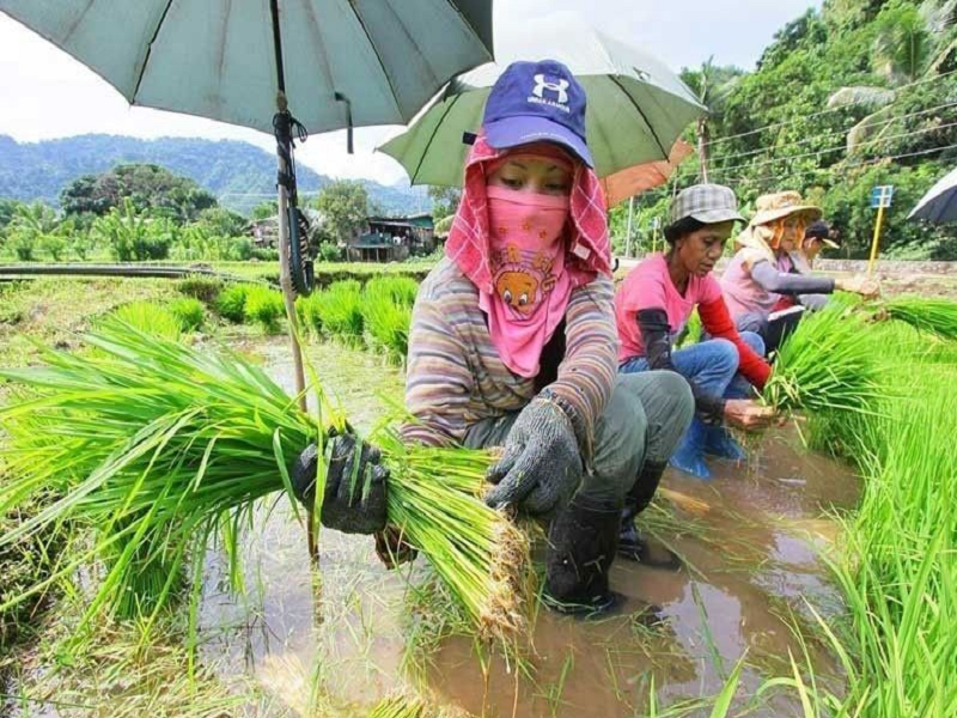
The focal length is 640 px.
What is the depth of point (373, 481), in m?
0.901
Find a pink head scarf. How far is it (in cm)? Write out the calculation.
Position in the image: (526, 253)
Endpoints: (526, 377), (529, 145)
Size in pixels = √((529 − 526)² + (377 − 145)²) = 232 px
Actual size ≈ 43.6 cm
Depth = focal length × actual size ÷ size in pixels = 640 × 43.6 ÷ 232 = 120.3 cm
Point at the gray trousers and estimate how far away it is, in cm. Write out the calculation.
Position in the image: (619, 431)
Endpoints: (465, 445), (693, 414)
Size in pixels = √((693 − 465)² + (445 − 414)²) = 230 px
Actual size ≈ 43.9 cm
Depth = focal length × actual size ÷ size in pixels = 640 × 43.9 ÷ 230 = 122.2 cm
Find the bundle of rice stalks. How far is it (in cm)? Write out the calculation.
Position in the image: (827, 365)
Endpoints: (767, 402), (872, 338)
Size in pixels = √((872 − 767)² + (402 − 338)²) = 123 px
Actual size ≈ 34.9 cm
Depth = focal length × actual size ÷ size in pixels = 640 × 34.9 ÷ 123 = 181.6 cm
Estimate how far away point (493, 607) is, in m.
0.819
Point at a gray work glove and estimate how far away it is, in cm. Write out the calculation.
Position in the image: (537, 462)
Endpoints: (522, 507), (555, 403)
Size in pixels = √((555 − 522)² + (507 − 403)²) = 109 px
Actual size ≈ 16.1 cm
Depth = focal length × actual size ÷ size in pixels = 640 × 16.1 ÷ 109 = 94.5 cm
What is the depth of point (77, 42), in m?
1.338
